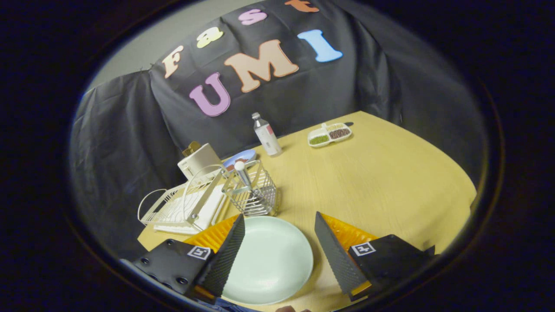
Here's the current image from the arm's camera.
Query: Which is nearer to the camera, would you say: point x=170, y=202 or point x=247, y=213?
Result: point x=247, y=213
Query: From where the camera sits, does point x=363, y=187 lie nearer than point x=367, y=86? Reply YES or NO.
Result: YES
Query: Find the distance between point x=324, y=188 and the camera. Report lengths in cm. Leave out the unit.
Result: 27.5
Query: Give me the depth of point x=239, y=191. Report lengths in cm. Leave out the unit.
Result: 22.9
